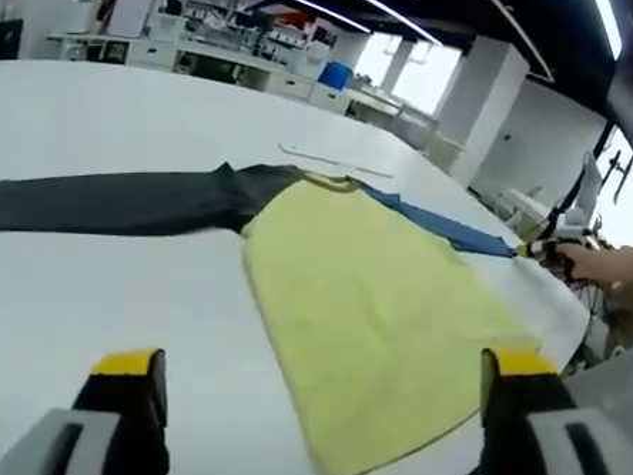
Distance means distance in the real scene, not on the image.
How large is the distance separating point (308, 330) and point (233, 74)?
3.48 m

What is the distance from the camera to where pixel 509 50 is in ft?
10.60

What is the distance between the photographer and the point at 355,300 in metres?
0.29

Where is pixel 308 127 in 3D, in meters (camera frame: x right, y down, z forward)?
(-0.023, -0.313, 0.818)

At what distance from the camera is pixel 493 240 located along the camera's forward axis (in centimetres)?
64.6

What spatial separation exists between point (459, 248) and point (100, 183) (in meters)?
0.58

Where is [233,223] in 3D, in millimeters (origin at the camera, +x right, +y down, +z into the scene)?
(-92, -15, 321)

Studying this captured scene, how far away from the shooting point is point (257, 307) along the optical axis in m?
0.24

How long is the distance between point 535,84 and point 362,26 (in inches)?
165.48

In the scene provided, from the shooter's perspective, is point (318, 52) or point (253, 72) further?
point (253, 72)

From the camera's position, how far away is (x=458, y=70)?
464.8 cm

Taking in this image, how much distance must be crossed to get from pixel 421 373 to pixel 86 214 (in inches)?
13.79

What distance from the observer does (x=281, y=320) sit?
24.0 cm

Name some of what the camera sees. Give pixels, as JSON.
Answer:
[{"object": "white worktop", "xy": [22, 305]}]

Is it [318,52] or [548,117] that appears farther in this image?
[548,117]

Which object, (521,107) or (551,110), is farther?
(521,107)

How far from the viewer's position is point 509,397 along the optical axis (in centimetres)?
6.6

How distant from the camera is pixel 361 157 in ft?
2.48
